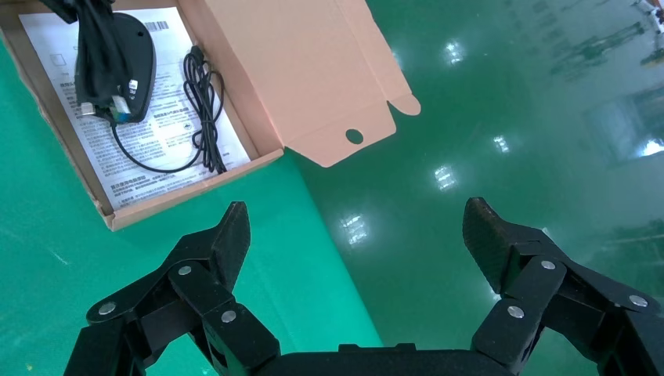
How far does the surface at (135, 207) lie from the point of view of this shot? Round it. Approximately 12 inches
Camera distance of the surface at (12, 266)? Round it. Approximately 11 inches
I'd like the distance from the camera to the surface at (426, 287). Round it. Approximately 18 inches
how about the surface at (161, 27), is it farther than 20 inches from the camera Nope
